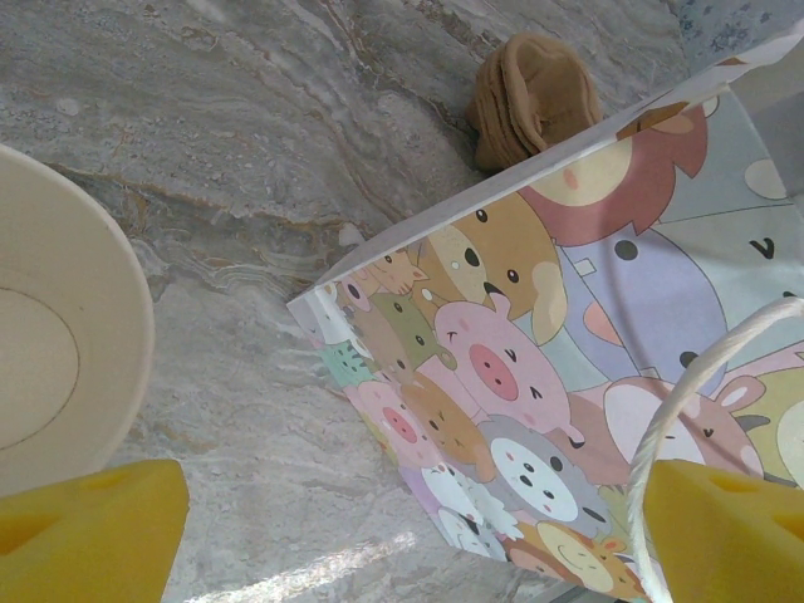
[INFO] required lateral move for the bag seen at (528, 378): right
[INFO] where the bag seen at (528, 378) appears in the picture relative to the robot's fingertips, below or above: above
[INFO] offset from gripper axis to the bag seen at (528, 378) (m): 0.043 to the right / 0.035 down
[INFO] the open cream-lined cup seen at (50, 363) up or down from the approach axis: down
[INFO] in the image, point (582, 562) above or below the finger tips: below
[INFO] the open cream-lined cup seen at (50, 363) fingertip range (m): 0.168
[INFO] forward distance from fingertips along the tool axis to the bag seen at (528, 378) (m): 0.088
